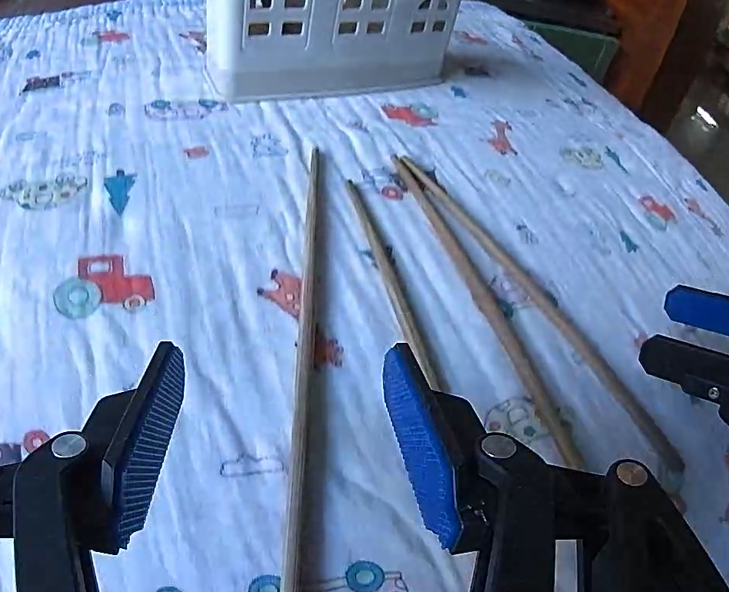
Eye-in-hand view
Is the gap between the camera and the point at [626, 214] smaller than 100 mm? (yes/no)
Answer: no
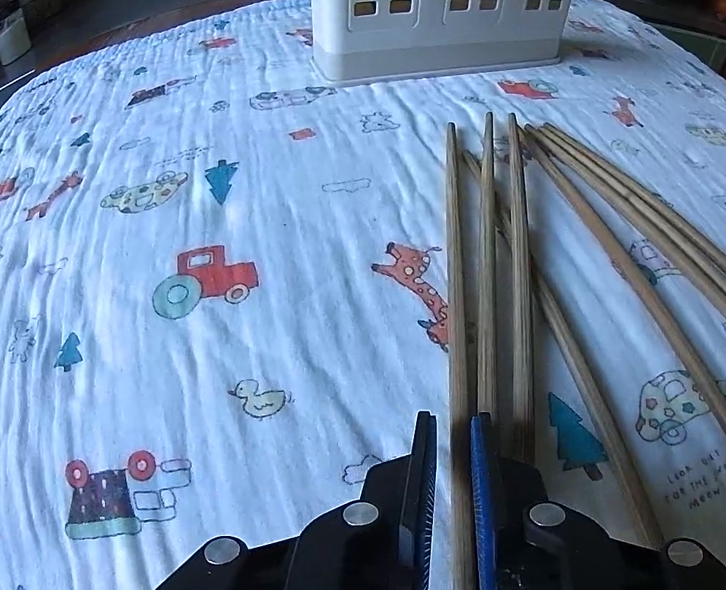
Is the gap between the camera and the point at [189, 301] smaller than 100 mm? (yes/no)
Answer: no
